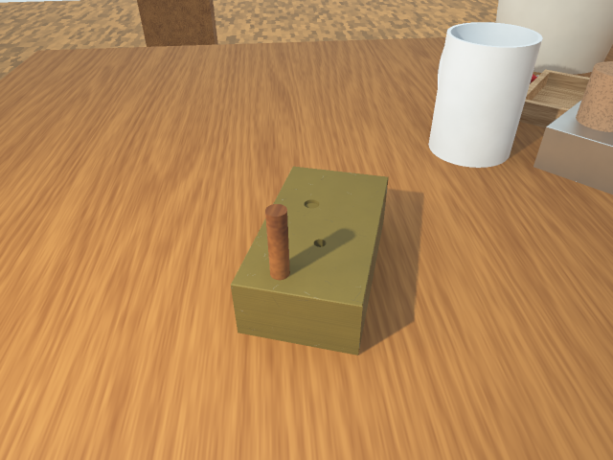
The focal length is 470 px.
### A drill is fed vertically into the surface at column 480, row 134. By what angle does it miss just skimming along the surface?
Approx. 0°

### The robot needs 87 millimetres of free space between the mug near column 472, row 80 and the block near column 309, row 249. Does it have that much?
Yep

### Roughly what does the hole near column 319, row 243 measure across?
Approx. 8 millimetres

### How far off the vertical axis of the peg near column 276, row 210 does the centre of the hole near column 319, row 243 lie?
Approx. 37 millimetres

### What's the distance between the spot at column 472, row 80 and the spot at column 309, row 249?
Approx. 232 millimetres

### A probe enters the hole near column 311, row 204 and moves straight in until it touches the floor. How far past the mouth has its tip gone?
Approx. 3 millimetres

